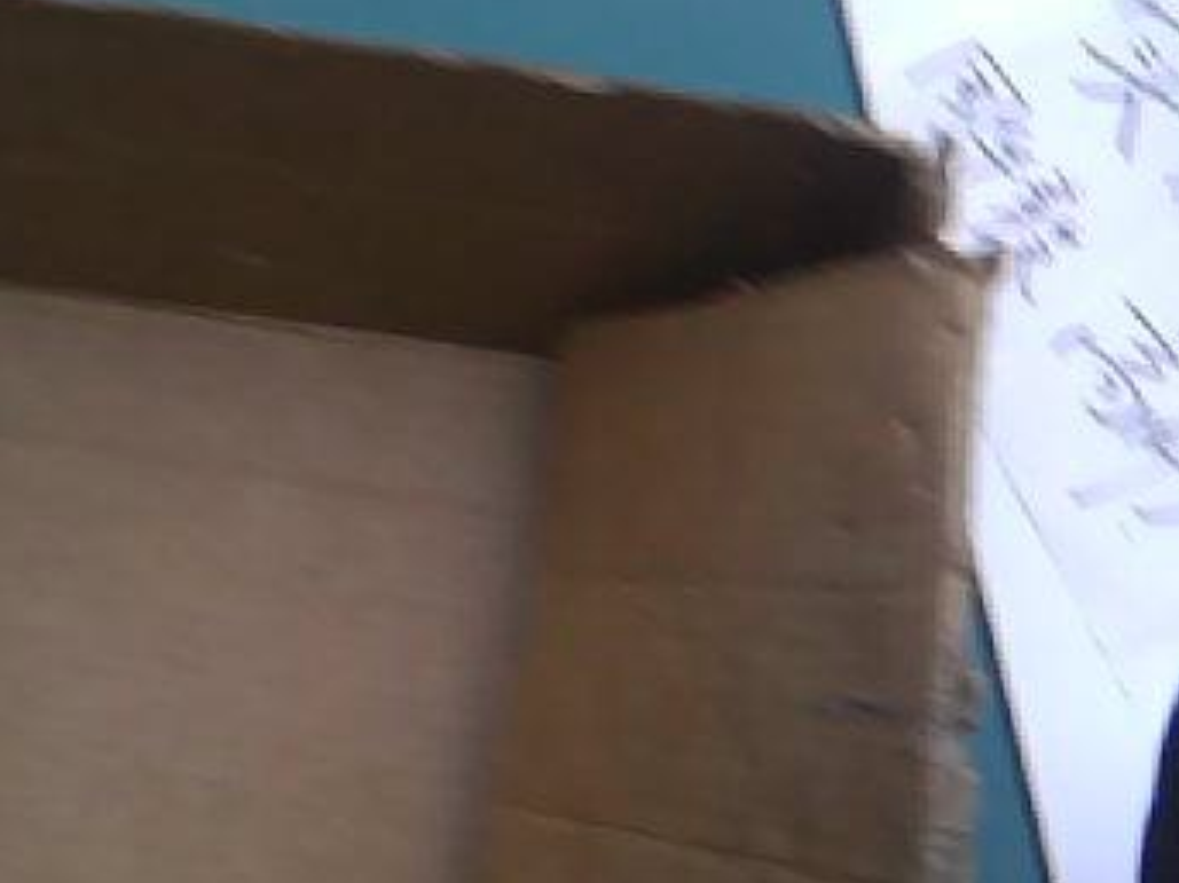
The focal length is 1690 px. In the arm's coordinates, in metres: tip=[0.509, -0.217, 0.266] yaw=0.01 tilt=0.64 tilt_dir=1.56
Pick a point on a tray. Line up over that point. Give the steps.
Tray: at (211, 513)
Going straight down, the gripper lands at: (494, 793)
Gap right in the image ≈ -0.055 m
Gap up in the image ≈ 0.050 m
Image right, in the arm's axes = (cos(yaw), sin(yaw)) = (cos(0.01), sin(0.01)) = (1.000, 0.010)
Image up, in the arm's axes = (-sin(yaw), cos(yaw)) = (-0.010, 1.000)
Move = gap right × image right + gap up × image up = -0.055 × (1.000, 0.010) + 0.050 × (-0.010, 1.000) = (-0.056, 0.049) m
Goal = tip + move = (0.509, -0.217) + (-0.056, 0.049) = (0.453, -0.168) m
Length of the move = √((-0.056)² + 0.049²) = 0.074 m
Lined up before moving (within 0.02 m)? 0.074 ≥ 0.02, so no
